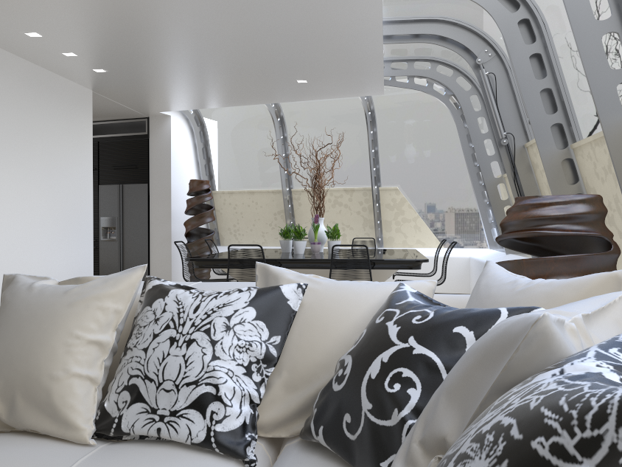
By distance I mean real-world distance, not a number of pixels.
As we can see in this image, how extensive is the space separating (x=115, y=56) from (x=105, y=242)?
16.0ft

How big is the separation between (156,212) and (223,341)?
927 centimetres

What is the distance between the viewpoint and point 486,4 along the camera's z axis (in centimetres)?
536

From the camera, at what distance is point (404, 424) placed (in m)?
1.44

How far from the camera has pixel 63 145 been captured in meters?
7.89

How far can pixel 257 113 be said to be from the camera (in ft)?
36.0

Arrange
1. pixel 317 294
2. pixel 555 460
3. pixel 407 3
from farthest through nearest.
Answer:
1. pixel 407 3
2. pixel 317 294
3. pixel 555 460

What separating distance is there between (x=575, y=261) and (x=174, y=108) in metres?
8.09

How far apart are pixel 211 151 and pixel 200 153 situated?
0.25 meters

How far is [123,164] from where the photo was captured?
433 inches

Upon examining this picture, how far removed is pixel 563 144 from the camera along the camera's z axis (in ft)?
17.7

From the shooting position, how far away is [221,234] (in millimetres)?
11935

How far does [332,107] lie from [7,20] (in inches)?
222

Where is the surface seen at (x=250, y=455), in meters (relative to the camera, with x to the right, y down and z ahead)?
(-0.16, 0.58, 1.70)

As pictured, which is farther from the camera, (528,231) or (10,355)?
(528,231)

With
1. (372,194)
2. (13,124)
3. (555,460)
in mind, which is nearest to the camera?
(555,460)

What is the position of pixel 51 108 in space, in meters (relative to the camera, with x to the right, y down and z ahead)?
(-3.04, -1.47, 7.61)

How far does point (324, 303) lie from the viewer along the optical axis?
1990mm

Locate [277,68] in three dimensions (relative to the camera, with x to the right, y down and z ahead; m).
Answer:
(-0.39, -1.90, 7.54)

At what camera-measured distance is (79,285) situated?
79.6 inches

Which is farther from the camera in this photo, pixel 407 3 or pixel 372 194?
pixel 372 194

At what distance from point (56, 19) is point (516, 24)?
3.92 metres
